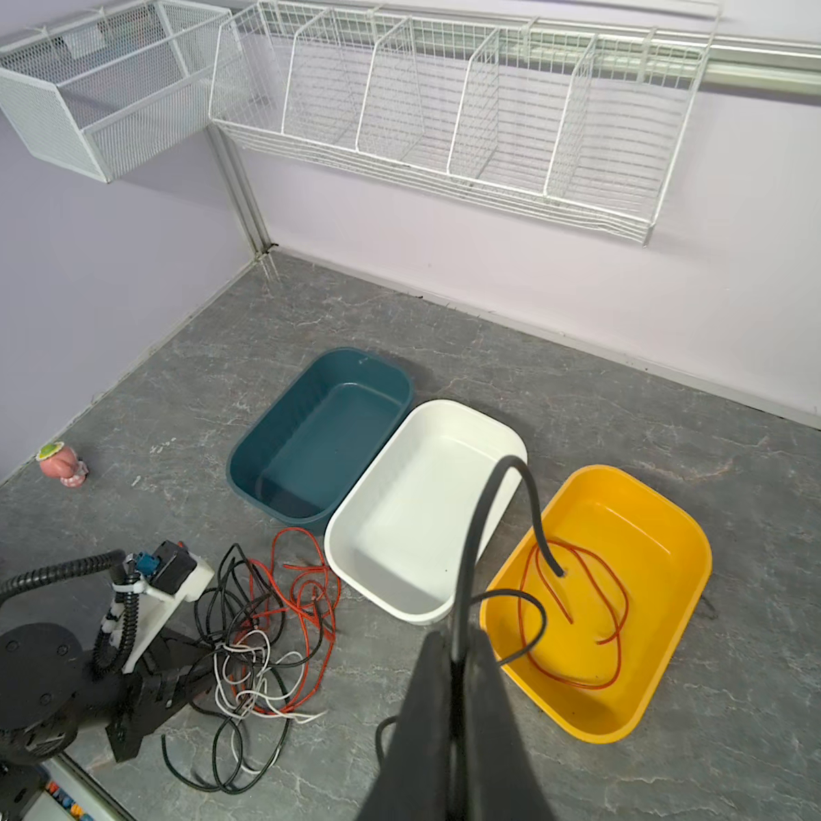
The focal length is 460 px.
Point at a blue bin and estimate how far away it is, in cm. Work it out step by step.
Pixel: (305, 451)
Edges: (263, 509), (375, 356)
Span in pixels = sqrt((375 - 263)^2 + (509 - 356)^2) = 190 px
Physical span: about 24.6 cm
Depth = focal length * physical span / span in pixels = 460 * 24.6 / 190 = 59.6 cm
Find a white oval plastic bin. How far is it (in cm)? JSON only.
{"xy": [397, 528], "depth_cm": 56.9}
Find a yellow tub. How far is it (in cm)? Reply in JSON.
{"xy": [606, 514], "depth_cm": 56.7}
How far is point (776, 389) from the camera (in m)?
0.675
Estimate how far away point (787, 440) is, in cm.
62.9
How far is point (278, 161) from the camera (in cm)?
82.5
